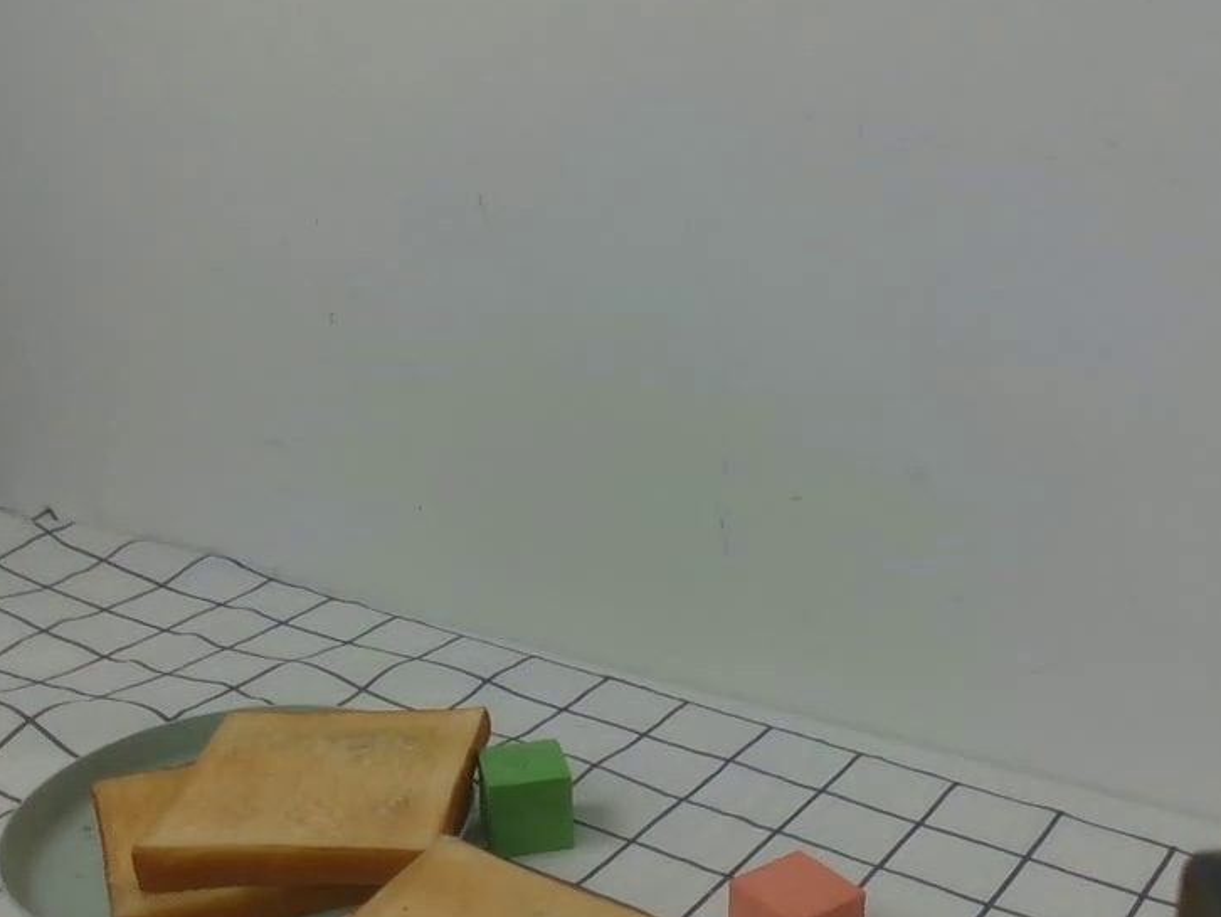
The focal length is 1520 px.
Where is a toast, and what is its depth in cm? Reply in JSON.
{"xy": [323, 793], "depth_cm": 61.1}
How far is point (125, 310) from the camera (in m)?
0.88
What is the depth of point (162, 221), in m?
0.84
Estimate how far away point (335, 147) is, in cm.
75.9
